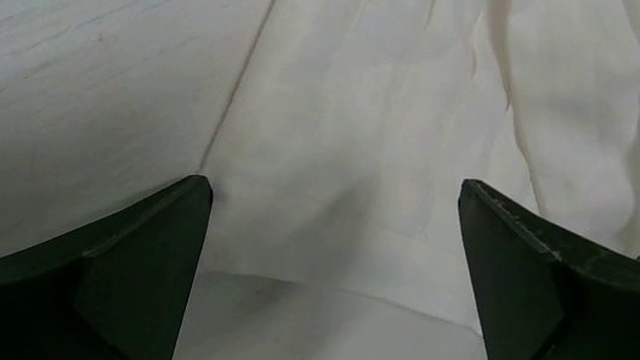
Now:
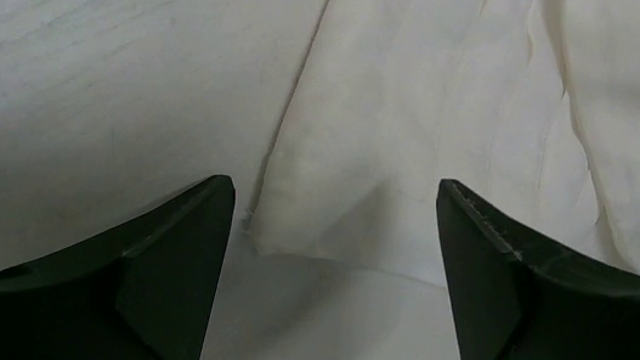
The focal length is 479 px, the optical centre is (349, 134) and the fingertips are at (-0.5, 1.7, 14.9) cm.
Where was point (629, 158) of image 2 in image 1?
[568, 170]
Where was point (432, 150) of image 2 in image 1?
[375, 164]
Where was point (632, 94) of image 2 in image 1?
[571, 109]
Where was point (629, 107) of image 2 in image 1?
[569, 122]
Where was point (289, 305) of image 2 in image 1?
[225, 322]
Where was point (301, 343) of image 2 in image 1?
[239, 358]
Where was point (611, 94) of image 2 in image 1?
[552, 109]
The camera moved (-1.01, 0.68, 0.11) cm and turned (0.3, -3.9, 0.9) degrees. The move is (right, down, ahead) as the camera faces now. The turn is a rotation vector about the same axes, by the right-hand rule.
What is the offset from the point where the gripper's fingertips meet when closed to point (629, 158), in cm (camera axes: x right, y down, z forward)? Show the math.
Same point in image 1: (568, 170)
Lens distortion: small
With the camera's turn undone = (568, 170) rotated by (-0.3, 3.9, -0.9) degrees = (609, 170)
Disparity in x = 609 - 629 = -20 px
Pixels from centre = 609 - 349 = 260 px
Depth = (focal length * move right - pixels from centre * move ahead) / disparity = (479 * (-1.01) - 260 * 0.11) / (-20) = (-483.79 - 28.6) / (-20) = -512.39 / (-20) = 25.6 cm
Right of the camera ~ 15.2 cm
Down from the camera ~ 1.3 cm
Offset = (right, down, depth) - fingertips = (15.2, 1.3, 25.6) - (-0.5, 1.7, 14.9) = (15.7, -0.4, 10.7) cm
Between the fingers? no
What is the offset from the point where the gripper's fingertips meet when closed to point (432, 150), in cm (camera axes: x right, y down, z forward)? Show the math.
Same point in image 1: (375, 164)
Lens distortion: small
With the camera's turn undone = (375, 164) rotated by (-0.3, 3.9, -0.9) degrees = (408, 166)
Disparity in x = 408 - 432 = -24 px
Pixels from centre = 408 - 349 = 59 px
Depth = (focal length * move right - pixels from centre * move ahead) / disparity = (479 * (-1.01) - 59 * 0.11) / (-24) = (-483.79 - 6.49) / (-24) = -490.28 / (-24) = 20.4 cm
Right of the camera = (x - centre x) * depth / focal length = (432 - 349) * 20.4 / 479 = 3.5 cm
Down from the camera = (y - centre y) * depth / focal length = (150 - 134) * 20.4 / 479 = 0.7 cm
Offset = (right, down, depth) - fingertips = (3.5, 0.7, 20.4) - (-0.5, 1.7, 14.9) = (4.0, -1.0, 5.5) cm
Between the fingers? no
